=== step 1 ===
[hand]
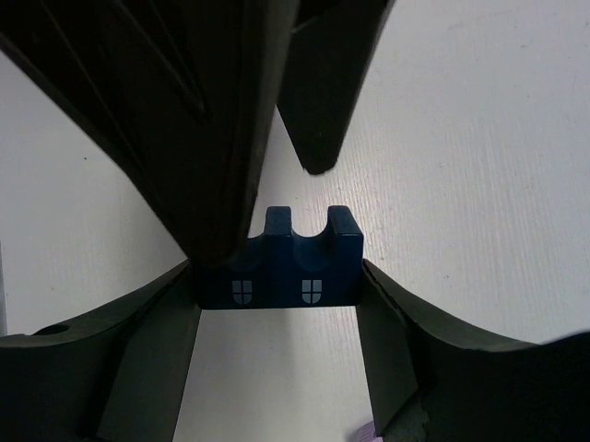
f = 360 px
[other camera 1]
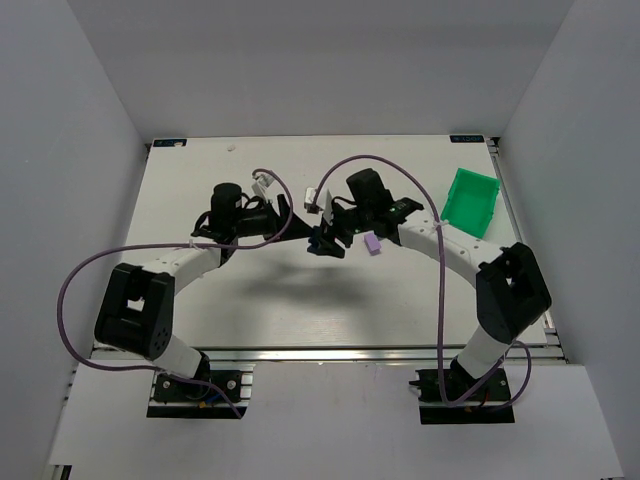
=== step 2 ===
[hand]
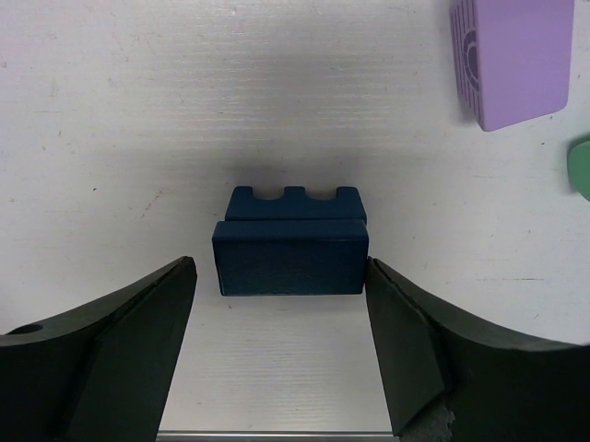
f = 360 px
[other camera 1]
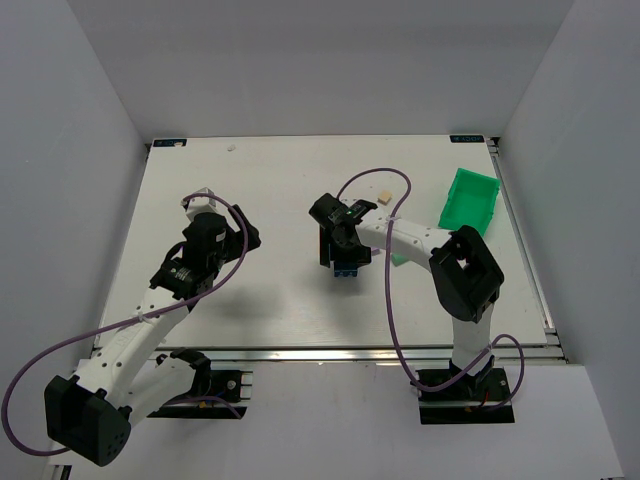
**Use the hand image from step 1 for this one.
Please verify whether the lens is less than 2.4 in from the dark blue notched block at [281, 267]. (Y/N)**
N

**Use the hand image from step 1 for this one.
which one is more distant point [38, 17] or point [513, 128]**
point [513, 128]

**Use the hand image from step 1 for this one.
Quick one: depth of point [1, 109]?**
~11.1 in

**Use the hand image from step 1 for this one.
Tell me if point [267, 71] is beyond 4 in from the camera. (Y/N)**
N

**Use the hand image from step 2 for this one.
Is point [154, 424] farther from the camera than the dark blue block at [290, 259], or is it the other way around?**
the dark blue block at [290, 259]

